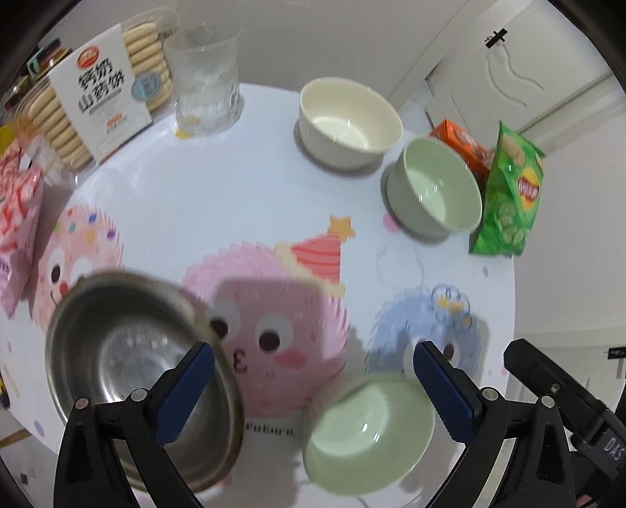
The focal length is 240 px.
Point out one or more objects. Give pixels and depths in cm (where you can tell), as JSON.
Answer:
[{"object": "steel basin", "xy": [133, 379], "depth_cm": 15.5}, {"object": "pink packet", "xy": [16, 219]}, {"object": "cream bowl", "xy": [348, 121], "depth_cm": 25.5}, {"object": "light green bowl", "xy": [368, 430], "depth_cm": 20.4}, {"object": "glass", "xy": [205, 78]}, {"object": "biscuit pack", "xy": [94, 102]}]

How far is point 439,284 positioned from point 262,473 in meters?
0.279

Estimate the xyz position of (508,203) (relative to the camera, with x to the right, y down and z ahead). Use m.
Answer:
(0.240, -0.088, 0.217)

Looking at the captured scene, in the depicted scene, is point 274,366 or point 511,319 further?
point 511,319

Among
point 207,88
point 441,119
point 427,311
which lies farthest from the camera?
point 441,119

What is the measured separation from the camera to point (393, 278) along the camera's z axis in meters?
0.237

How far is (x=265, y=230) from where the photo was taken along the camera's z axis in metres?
0.212

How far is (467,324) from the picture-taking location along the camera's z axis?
256 millimetres

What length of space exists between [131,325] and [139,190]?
0.132 m

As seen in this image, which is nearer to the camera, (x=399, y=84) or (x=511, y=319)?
(x=511, y=319)

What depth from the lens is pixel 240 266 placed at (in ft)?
0.659

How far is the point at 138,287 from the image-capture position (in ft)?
0.422

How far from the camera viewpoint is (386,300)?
23.1 cm

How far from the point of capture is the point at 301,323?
0.206 metres

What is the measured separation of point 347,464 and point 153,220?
30.8 cm

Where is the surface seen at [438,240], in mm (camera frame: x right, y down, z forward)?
(150, -41, 263)

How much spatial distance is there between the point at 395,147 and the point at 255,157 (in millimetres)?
184

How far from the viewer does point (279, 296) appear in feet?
0.674
